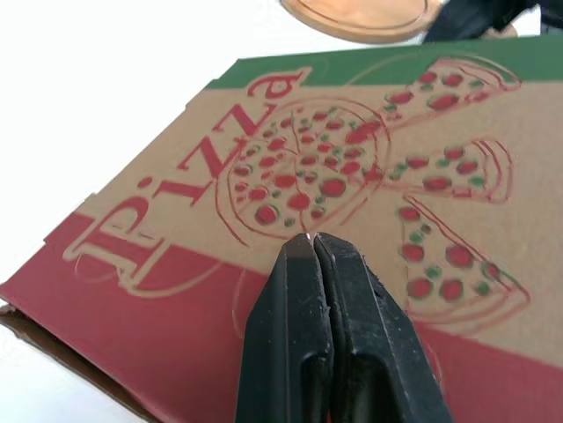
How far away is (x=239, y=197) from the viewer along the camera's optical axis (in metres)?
0.139

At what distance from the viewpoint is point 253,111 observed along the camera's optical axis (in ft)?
0.606

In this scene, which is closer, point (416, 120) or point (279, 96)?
point (416, 120)

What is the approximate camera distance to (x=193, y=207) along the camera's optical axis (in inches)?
5.62

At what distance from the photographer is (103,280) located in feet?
0.415

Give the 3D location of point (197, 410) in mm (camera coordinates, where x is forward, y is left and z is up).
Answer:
(85, 21, -49)

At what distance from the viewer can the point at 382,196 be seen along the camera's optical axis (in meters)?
0.118

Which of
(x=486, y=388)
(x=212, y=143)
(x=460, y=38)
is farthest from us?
(x=460, y=38)

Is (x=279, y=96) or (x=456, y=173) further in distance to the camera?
(x=279, y=96)

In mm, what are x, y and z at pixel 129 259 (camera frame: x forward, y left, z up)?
(131, 58, -18)

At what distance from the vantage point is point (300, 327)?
2.39 inches

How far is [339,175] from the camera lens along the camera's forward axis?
13.1 centimetres

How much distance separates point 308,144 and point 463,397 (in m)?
0.105

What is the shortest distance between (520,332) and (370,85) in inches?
4.76

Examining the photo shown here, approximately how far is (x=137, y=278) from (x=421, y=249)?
0.096 m

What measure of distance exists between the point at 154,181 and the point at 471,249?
135 millimetres

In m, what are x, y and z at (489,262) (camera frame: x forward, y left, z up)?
(0.093, -0.056, -0.014)

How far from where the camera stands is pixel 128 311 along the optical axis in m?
0.113

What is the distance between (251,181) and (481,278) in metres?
0.090

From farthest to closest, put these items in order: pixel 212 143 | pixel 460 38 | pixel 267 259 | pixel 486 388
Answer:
pixel 460 38 > pixel 212 143 > pixel 267 259 > pixel 486 388

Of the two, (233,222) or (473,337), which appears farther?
(233,222)

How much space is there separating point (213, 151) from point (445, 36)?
0.187 metres

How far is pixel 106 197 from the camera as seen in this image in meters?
0.166
